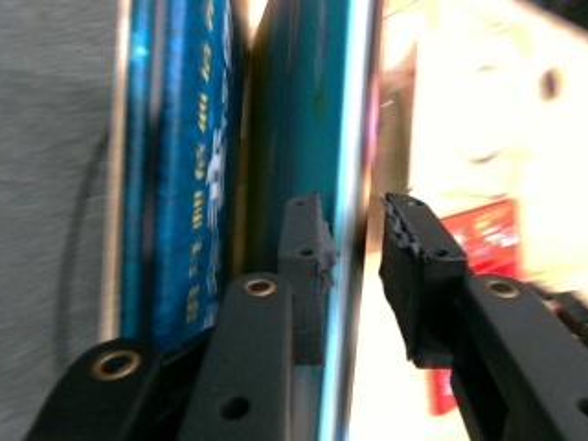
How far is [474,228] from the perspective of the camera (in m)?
0.486

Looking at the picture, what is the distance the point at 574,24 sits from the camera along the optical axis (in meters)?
1.490

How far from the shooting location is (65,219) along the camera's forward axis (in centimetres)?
86.5

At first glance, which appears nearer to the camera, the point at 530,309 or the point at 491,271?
the point at 530,309

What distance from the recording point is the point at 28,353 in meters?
0.854

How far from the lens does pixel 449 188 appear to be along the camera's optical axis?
1.551ft

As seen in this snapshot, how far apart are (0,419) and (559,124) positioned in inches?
45.87

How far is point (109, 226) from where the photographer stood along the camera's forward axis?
35.63 inches

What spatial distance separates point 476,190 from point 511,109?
0.210m

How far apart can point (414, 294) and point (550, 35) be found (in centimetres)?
62.6

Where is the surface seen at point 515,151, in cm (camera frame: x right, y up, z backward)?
(30.0, 9.3, -52.3)

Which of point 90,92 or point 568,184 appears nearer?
point 568,184

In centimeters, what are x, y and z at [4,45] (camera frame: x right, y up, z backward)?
(-55.9, 34.0, -79.6)

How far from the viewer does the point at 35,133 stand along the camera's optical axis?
830 mm

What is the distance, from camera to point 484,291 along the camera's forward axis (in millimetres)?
72

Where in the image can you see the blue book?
[173, 184]

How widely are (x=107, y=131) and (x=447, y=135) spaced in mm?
770

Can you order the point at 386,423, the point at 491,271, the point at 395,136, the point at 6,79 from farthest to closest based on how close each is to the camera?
the point at 6,79 > the point at 491,271 > the point at 386,423 > the point at 395,136
